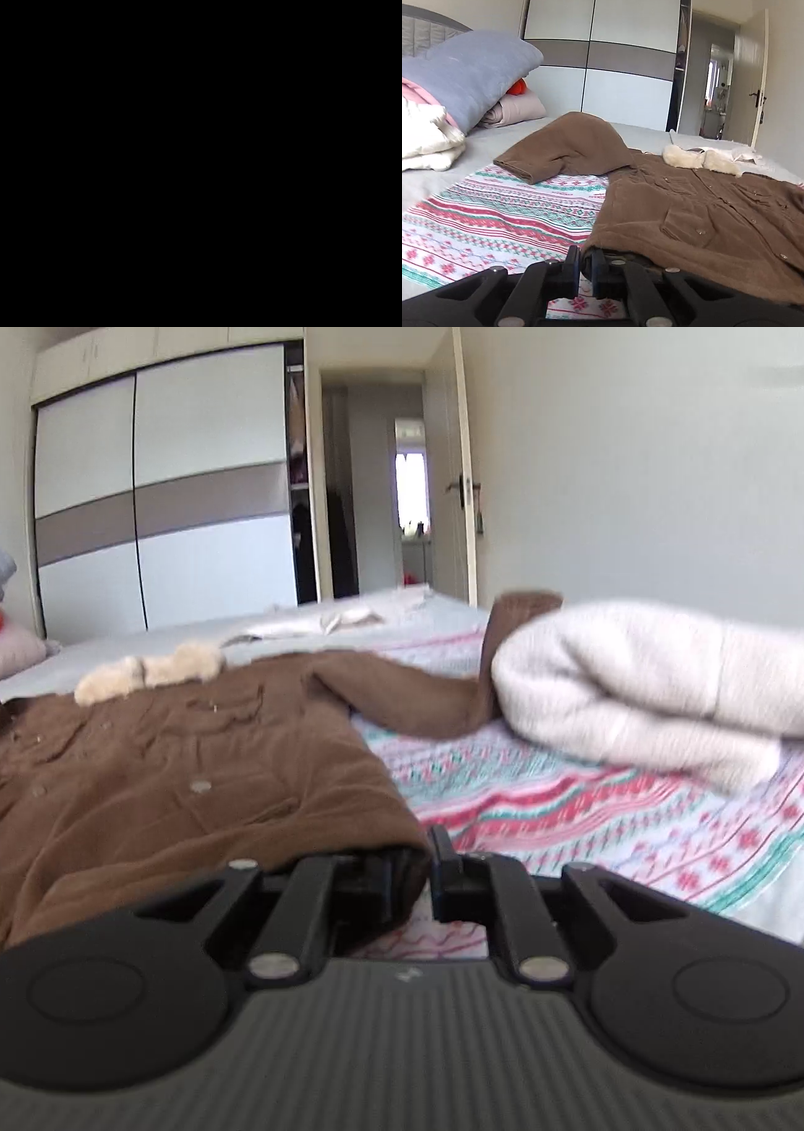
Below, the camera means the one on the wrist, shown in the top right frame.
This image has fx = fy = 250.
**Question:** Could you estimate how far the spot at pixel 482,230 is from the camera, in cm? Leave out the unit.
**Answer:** 27.9

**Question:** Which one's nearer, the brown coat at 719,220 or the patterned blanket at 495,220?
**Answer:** patterned blanket

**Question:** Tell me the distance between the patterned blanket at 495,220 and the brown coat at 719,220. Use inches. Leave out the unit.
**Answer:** 12.7

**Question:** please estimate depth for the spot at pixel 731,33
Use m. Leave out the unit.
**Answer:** 3.001

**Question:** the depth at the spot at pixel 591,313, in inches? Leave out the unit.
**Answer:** 7.0

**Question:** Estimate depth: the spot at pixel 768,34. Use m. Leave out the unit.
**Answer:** 1.807

